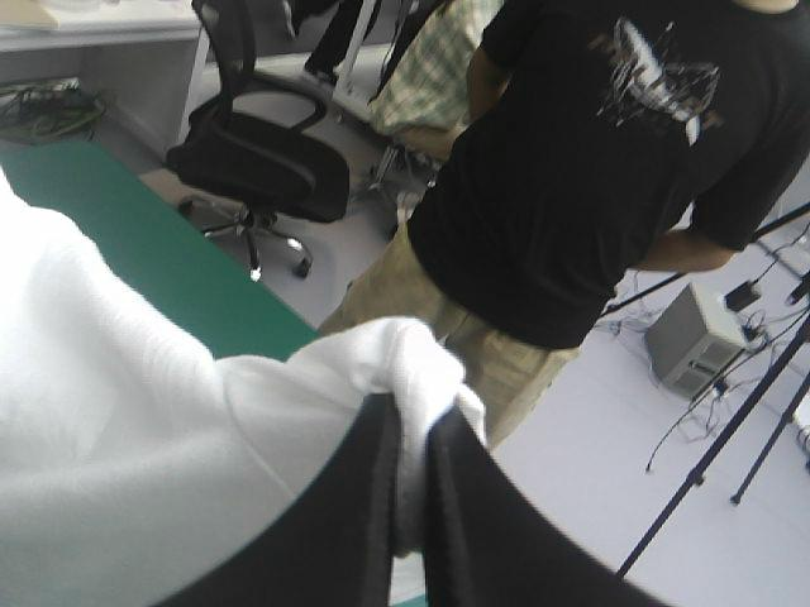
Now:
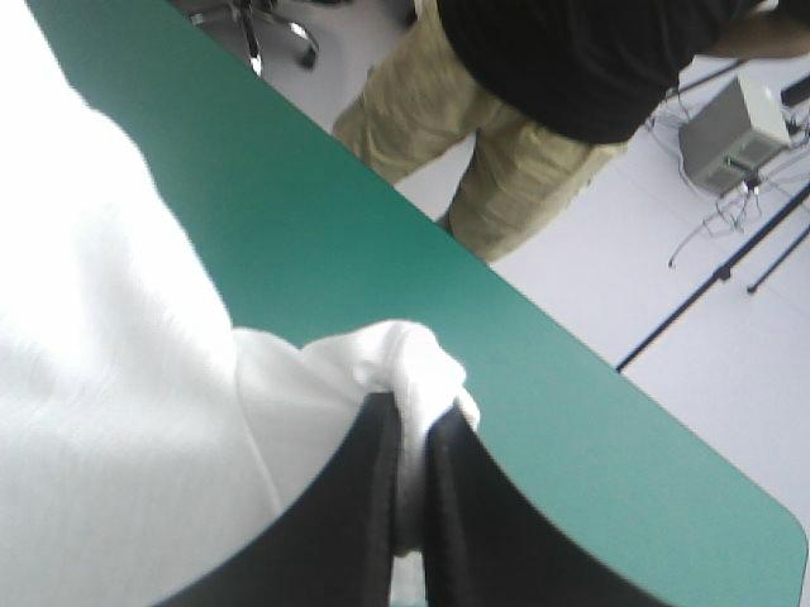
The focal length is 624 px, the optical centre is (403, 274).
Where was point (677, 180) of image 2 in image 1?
[647, 382]
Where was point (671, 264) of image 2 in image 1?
[649, 469]
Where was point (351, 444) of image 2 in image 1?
on the gripper
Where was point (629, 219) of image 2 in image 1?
[604, 419]
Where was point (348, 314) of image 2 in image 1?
hidden
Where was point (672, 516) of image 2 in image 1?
out of view
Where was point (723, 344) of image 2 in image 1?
[709, 550]
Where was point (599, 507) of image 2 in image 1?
out of view
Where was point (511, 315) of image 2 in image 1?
hidden
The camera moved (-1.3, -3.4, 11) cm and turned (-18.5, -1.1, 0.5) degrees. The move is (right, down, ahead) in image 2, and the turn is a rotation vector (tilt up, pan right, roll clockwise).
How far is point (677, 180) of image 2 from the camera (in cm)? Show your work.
In image 1: (647, 382)
Lens distortion: small
Corrected for the turn = (647, 382) rotated by (18.5, 1.1, -0.5) degrees = (660, 177)
Disparity in x = 660 - 677 = -17 px
Pixels from centre = 660 - 403 = 257 px
Depth = (focal length * move right - pixels from centre * move ahead) / disparity = (624 * (-1.3) - 257 * 11) / (-17) = (-811.2 - 2827) / (-17) = -3638.2 / (-17) = 214.0 cm
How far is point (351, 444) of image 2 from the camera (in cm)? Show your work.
In image 1: it moves with the camera, so can't triangulate
Estimated depth: about 9.7 cm
